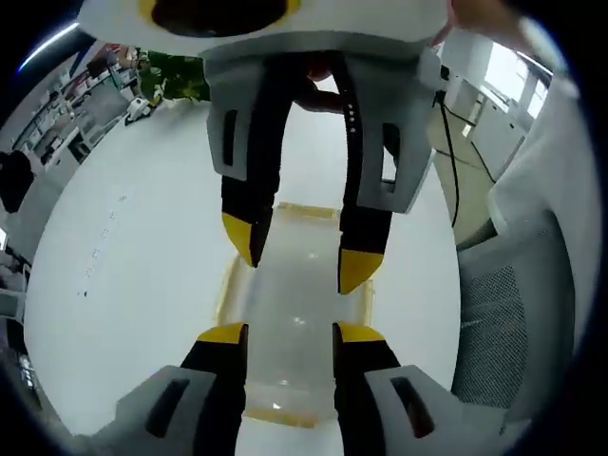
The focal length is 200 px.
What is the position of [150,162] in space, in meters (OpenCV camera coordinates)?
(-0.334, -0.150, 0.340)

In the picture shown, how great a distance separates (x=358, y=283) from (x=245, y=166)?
0.272ft

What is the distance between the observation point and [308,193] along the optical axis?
0.278 metres

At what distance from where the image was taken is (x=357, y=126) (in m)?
0.061

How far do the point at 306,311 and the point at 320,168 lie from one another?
0.687 ft

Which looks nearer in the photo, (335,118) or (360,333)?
(360,333)

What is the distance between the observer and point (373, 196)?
0.073 metres

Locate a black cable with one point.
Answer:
(446, 142)

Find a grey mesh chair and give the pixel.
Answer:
(508, 313)

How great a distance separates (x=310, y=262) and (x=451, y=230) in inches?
8.91

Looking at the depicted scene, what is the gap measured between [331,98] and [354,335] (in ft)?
0.405

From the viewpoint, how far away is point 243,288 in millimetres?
214

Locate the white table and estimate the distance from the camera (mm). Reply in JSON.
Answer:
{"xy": [142, 256], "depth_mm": 231}

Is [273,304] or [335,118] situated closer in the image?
[273,304]

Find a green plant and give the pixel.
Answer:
(176,74)

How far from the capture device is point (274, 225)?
0.833 ft

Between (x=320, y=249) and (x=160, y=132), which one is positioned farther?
(x=160, y=132)

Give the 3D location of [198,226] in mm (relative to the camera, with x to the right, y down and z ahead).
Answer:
(-141, -5, 254)

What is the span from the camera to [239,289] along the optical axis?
8.39 inches

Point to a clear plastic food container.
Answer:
(296, 309)

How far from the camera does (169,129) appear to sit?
408 mm

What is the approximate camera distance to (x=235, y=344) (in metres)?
0.080
